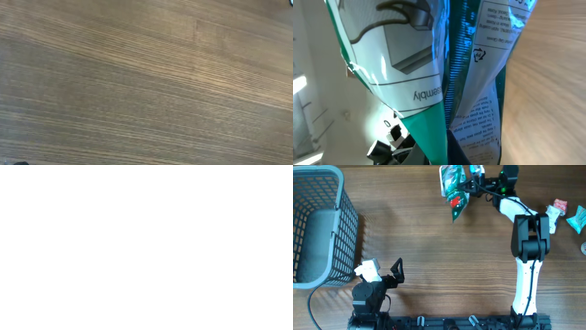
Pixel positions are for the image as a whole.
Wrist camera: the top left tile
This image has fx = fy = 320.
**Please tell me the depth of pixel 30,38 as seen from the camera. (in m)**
Approximately 0.303 m.

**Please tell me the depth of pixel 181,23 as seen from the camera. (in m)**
Approximately 0.368 m.

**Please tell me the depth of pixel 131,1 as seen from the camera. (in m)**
Approximately 0.367 m.

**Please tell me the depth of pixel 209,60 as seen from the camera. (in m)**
Approximately 0.344 m.

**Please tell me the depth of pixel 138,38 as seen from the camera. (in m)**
Approximately 0.336 m.

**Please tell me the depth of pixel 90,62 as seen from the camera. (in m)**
Approximately 0.303 m.

